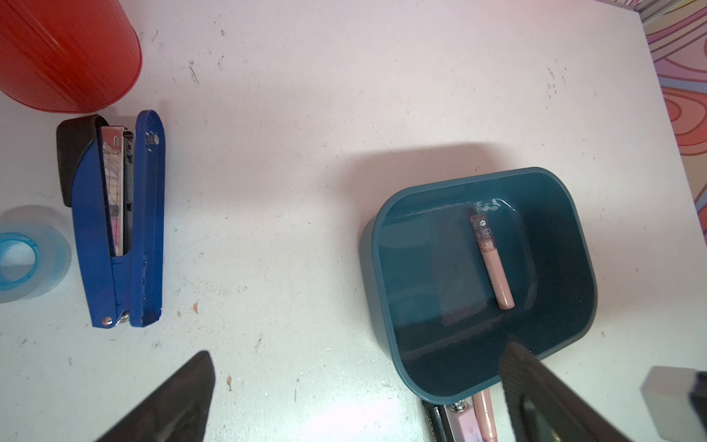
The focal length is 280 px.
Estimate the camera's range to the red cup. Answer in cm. About 15.6 cm.
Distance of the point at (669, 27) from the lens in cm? About 55.4 cm.
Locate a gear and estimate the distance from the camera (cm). This image doesn't seem to have a gear in it.
